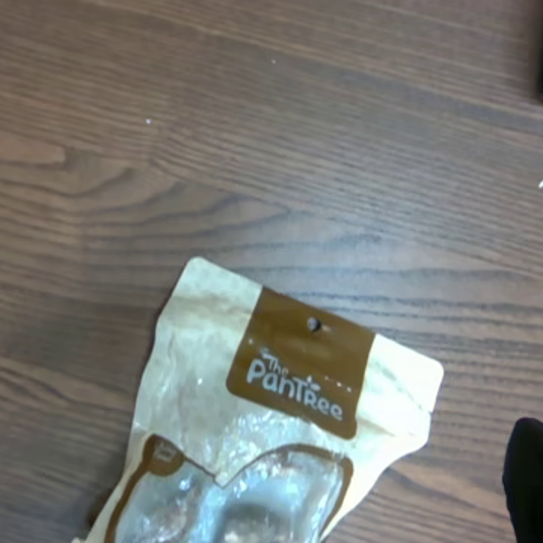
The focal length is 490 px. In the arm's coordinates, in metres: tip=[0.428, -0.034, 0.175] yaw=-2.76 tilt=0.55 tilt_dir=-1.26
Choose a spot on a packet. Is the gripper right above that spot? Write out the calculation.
Packet: pixel (284, 408)
Spot straight below the gripper: (224, 361)
Error right in the picture ≈ 0.032 m
Error up in the picture ≈ -0.024 m
Picture right, in the arm's axes = (cos(yaw), sin(yaw)) = (cos(-2.76), sin(-2.76)) = (-0.928, -0.372)
Picture up, in the arm's axes = (-sin(yaw), cos(yaw)) = (0.372, -0.928)
Move = error right × picture right + error up × picture up = 0.032 × (-0.928, -0.372) + (-0.024) × (0.372, -0.928) = (-0.039, 0.010) m
New position = tip + move = (0.428, -0.034) + (-0.039, 0.010) = (0.389, -0.024) m
Length of the move = √((-0.039)² + 0.010²) = 0.040 m
Lined up (within 0.02 m)? 0.040 ≥ 0.02, so no
